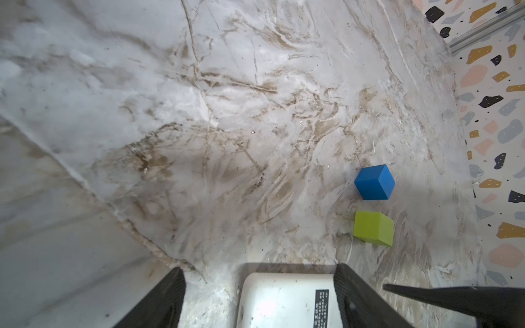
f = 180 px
What distance lies between the green cube at (372, 224) and the tips of the gripper, in cm?
17.5 centimetres
What is the forward (approach-axis) distance from the jaw tips to the blue cube at (374, 181), in cm?
12.9 centimetres
gripper to the blue cube at (374, 181): go left or go right?
right
